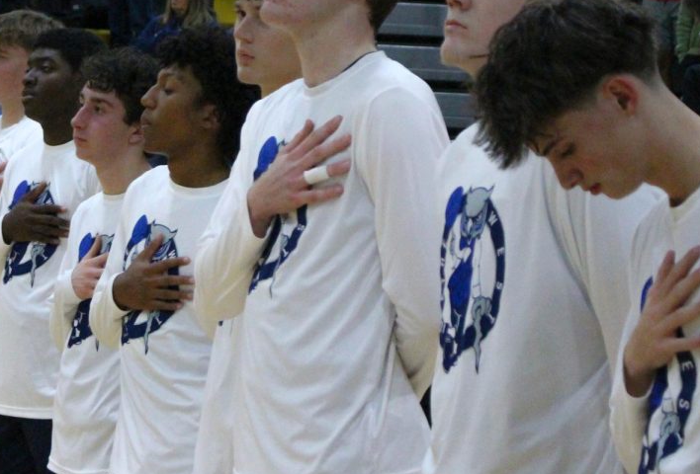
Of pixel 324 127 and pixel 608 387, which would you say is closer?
pixel 608 387

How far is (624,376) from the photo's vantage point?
2.33 m

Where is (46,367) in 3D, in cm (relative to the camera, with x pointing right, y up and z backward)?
(-87, -38, -475)

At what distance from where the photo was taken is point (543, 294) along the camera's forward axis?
2.59 meters

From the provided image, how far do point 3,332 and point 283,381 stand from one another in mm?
1904

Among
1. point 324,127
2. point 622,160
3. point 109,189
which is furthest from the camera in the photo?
point 109,189

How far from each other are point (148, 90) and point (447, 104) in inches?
244

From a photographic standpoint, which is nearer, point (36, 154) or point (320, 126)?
point (320, 126)

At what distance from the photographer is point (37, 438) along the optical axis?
4756mm

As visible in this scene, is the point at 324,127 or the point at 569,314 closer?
the point at 569,314

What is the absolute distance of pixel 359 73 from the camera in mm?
3171

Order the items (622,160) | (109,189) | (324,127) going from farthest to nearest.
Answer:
(109,189)
(324,127)
(622,160)

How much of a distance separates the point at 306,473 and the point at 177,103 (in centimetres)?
124

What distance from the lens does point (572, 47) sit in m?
2.34

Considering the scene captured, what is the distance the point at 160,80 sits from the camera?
4.01 m

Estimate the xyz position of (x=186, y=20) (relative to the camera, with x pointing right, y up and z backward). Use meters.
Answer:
(-0.86, 1.14, -8.66)

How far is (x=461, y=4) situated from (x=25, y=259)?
7.65 ft

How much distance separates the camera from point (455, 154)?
2.82m

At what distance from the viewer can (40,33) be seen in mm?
5276

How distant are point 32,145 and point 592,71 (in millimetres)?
3046

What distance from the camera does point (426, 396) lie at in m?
4.01

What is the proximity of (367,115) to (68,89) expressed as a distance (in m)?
2.06

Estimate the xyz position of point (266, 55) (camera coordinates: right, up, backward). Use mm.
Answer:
(-186, 404, -3660)
